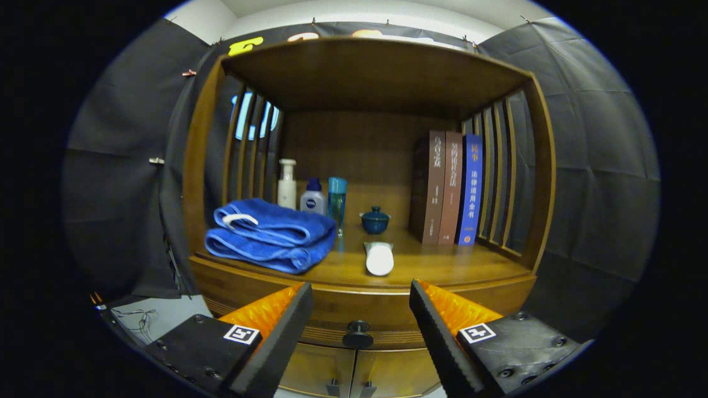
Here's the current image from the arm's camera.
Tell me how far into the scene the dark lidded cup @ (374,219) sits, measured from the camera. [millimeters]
450
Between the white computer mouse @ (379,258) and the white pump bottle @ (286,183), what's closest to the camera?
white computer mouse
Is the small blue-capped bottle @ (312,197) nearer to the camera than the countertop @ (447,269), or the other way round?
countertop
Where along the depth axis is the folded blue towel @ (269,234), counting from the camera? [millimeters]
268
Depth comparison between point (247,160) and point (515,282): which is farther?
point (247,160)
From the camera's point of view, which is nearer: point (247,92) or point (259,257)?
point (259,257)
